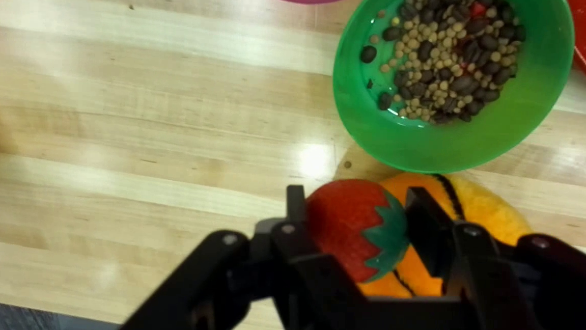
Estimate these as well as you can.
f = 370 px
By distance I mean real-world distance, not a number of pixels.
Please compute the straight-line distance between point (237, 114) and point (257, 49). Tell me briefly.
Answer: The distance is about 0.050 m.
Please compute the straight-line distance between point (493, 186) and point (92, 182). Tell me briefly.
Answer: The distance is about 0.324 m.
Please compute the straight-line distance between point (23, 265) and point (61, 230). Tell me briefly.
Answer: The distance is about 0.078 m.
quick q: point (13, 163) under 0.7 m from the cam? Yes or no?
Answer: yes
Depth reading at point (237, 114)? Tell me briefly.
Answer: The depth is 0.274 m.
